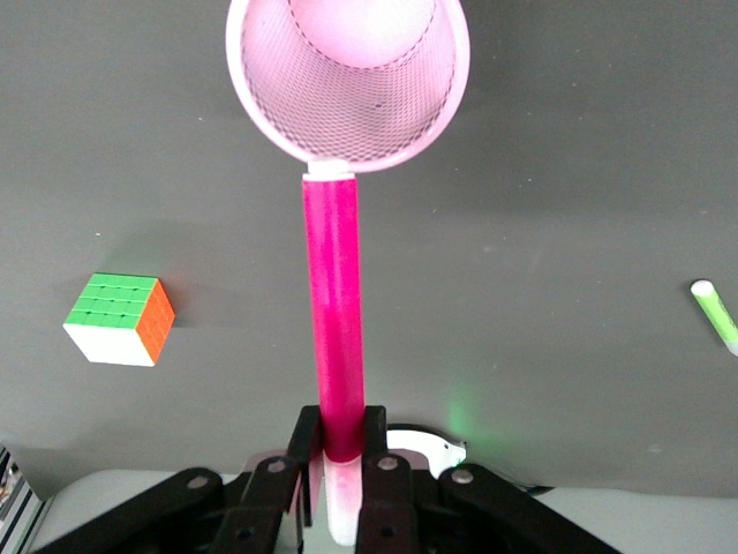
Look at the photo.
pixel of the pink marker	(x=331, y=347)
